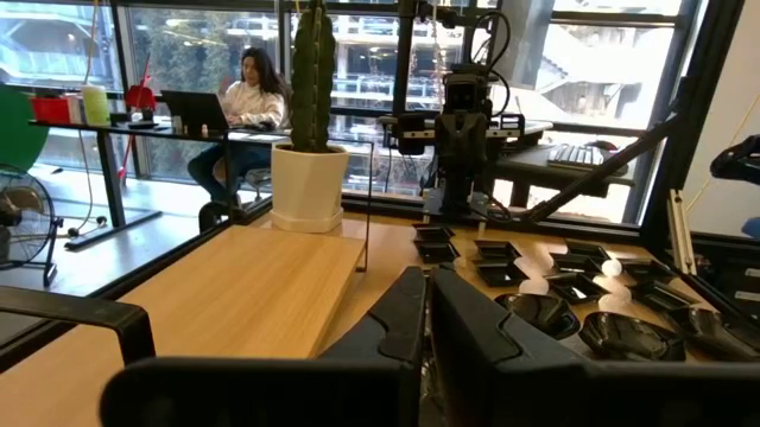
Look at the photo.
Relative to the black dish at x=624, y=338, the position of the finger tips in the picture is higher.
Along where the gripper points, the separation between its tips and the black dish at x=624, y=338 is 25 cm.
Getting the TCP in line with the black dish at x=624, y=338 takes 25 cm to the right and 21 cm down.
